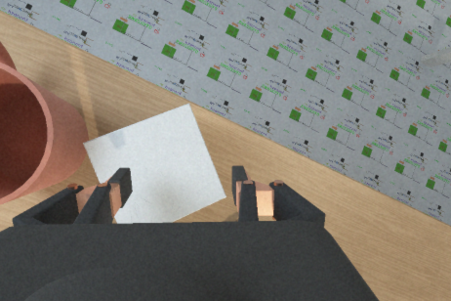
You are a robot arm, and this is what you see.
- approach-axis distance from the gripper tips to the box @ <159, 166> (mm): 26
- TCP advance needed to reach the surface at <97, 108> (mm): 103
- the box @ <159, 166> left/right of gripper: left
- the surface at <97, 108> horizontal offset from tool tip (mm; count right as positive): -88
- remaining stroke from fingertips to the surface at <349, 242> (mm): 119
